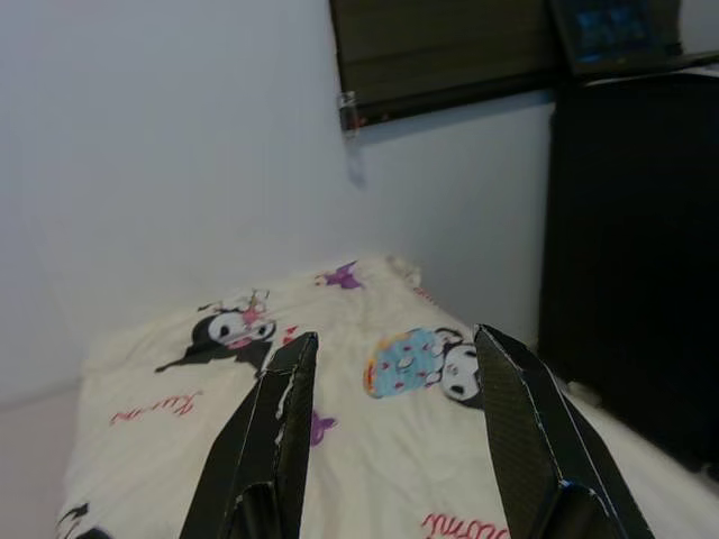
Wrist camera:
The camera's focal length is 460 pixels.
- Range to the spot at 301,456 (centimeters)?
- About 8.8 centimeters.
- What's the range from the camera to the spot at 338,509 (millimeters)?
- The camera is 489 millimeters from the spot at 338,509.
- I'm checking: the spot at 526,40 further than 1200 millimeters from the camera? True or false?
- false
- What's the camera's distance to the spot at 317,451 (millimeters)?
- The camera is 559 millimeters from the spot at 317,451.
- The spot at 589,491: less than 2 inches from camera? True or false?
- false
